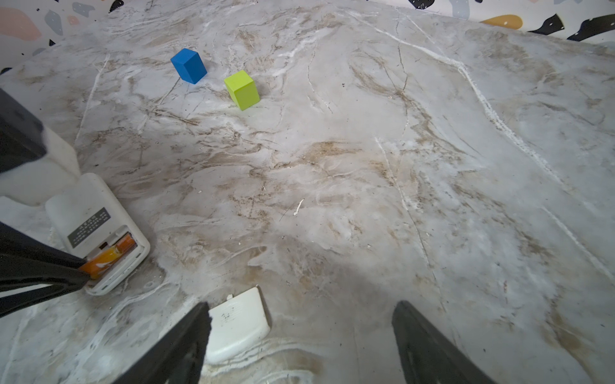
> Which side should I shove the blue cube at pixel (188, 66) from, left or right, so it slides out of the frame across the more distant side edge?
left
> If the wrist camera were remounted upside down, on which side of the blue cube at pixel (188, 66) would the gripper show up in its photos, right or left?
left
